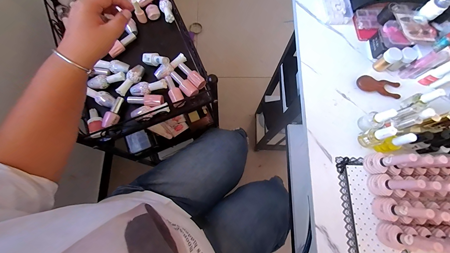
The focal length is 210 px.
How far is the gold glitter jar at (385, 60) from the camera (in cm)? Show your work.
Edge pixels: (373, 68), (401, 50)
Physical size across the view ≈ 7.0 cm
Apparent size = √((401 - 373)² + (68 - 50)²) = 33 px
Distance = focal length × physical size / apparent size = 210 × 7.0 / 33 = 44.5 cm
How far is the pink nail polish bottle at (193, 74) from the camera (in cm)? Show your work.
Edge pixels: (179, 63), (204, 86)
Physical size across the view ≈ 8.9 cm
Apparent size = √((204 - 179)² + (86 - 63)²) = 34 px
Distance = focal length × physical size / apparent size = 210 × 8.9 / 34 = 55.0 cm
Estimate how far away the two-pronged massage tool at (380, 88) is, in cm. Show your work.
Edge pixels: (356, 84), (400, 95)
Physical size across the view ≈ 9.6 cm
Apparent size = √((400 - 356)² + (95 - 84)²) = 45 px
Distance = focal length × physical size / apparent size = 210 × 9.6 / 45 = 44.8 cm
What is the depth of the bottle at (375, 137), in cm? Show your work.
Edge pixels: (359, 143), (394, 127)
Physical size across the view ≈ 7.2 cm
Apparent size = √((394 - 359)² + (143 - 127)²) = 38 px
Distance = focal length × physical size / apparent size = 210 × 7.2 / 38 = 39.8 cm
